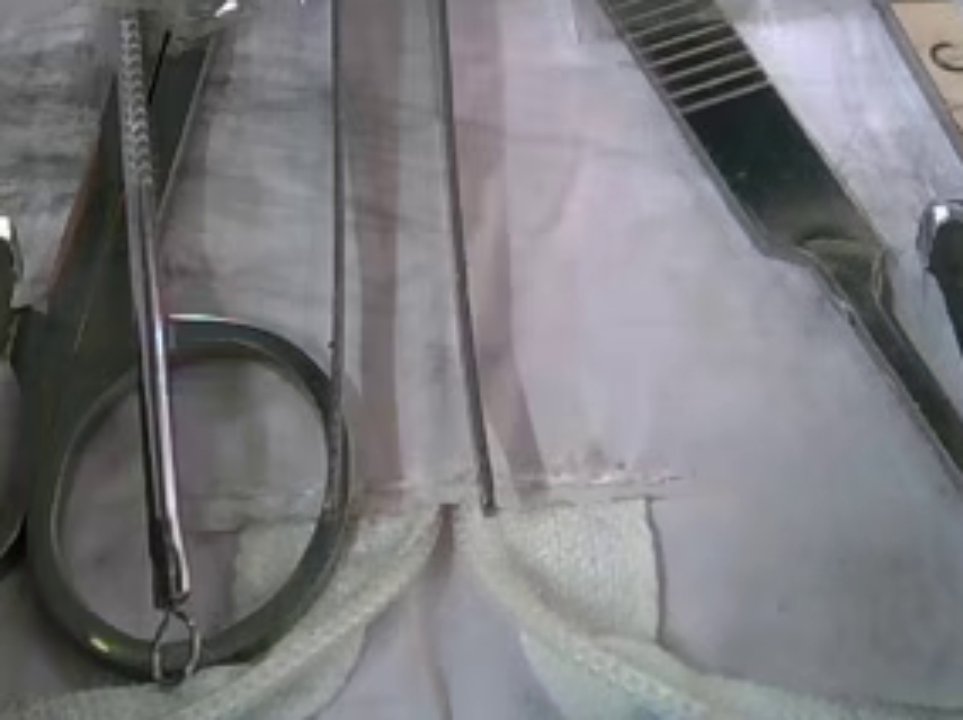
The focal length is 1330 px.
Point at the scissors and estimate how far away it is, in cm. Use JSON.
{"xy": [99, 339], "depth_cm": 10.0}
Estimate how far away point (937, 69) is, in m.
0.114
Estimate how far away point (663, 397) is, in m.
0.095
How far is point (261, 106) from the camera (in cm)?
11.4
